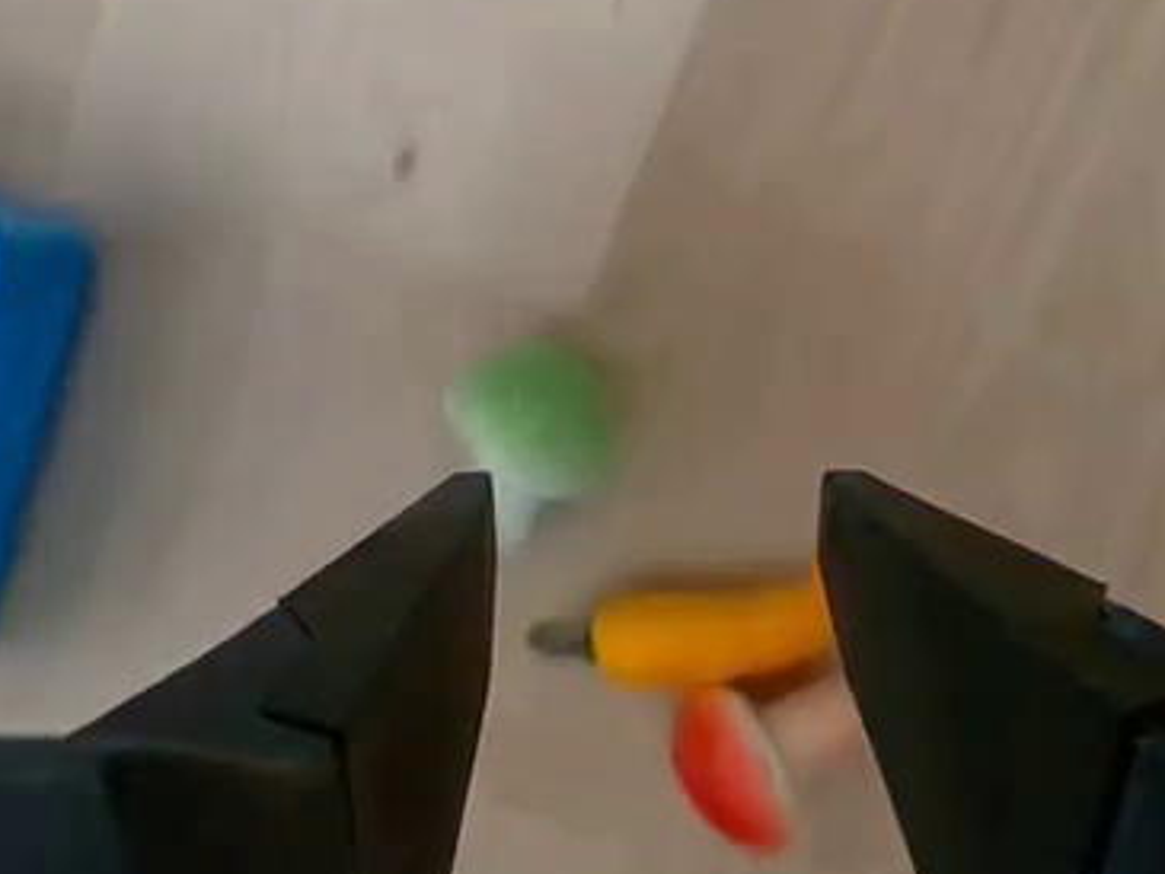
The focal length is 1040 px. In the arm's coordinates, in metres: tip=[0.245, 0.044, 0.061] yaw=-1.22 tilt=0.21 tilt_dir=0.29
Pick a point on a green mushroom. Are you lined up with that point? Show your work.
Green mushroom: pixel (531, 413)
Spot straight below the gripper: (622, 422)
Error right in the picture: about -0.014 m
Error up in the picture: about 0.004 m
Picture right, in the arm's axes = (cos(yaw), sin(yaw)) = (cos(-1.22), sin(-1.22)) = (0.344, -0.939)
Picture up, in the arm's axes = (-sin(yaw), cos(yaw)) = (0.939, 0.344)
Move = error right * picture right + error up * picture up = -0.014 * (0.344, -0.939) + 0.004 * (0.939, 0.344) = (-0.001, 0.015) m
Target = tip + move = (0.245, 0.044) + (-0.001, 0.015) = (0.244, 0.059) m
Length of the move = sqrt((-0.001)^2 + 0.015^2) = 0.015 m
Lined up (within 0.02 m)? 0.015 < 0.02, so yes
